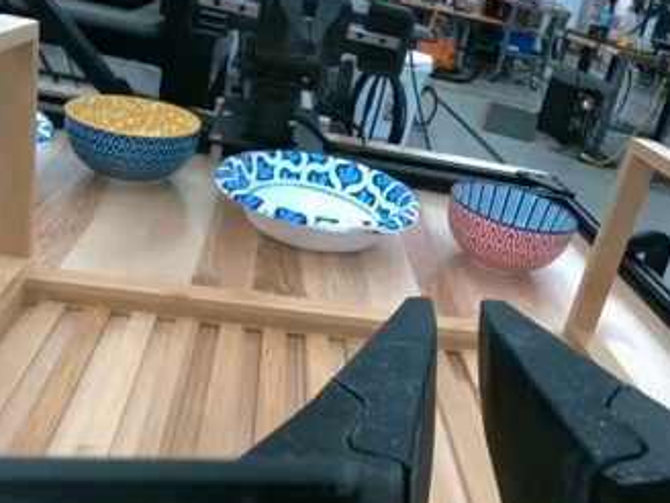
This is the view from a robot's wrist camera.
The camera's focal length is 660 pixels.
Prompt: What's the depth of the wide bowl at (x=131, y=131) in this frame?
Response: 61.5 cm

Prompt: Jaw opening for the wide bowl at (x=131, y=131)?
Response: 10.6 cm

